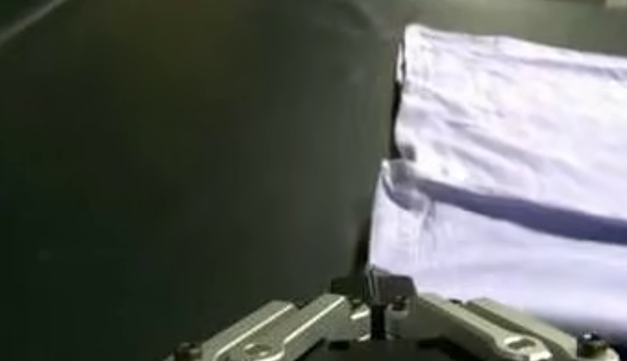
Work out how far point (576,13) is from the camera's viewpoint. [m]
0.57 meters
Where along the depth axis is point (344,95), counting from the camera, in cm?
39 centimeters
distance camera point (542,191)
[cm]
30 centimeters
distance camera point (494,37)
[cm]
49 centimeters
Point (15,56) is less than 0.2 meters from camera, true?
no
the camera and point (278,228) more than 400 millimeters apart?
no
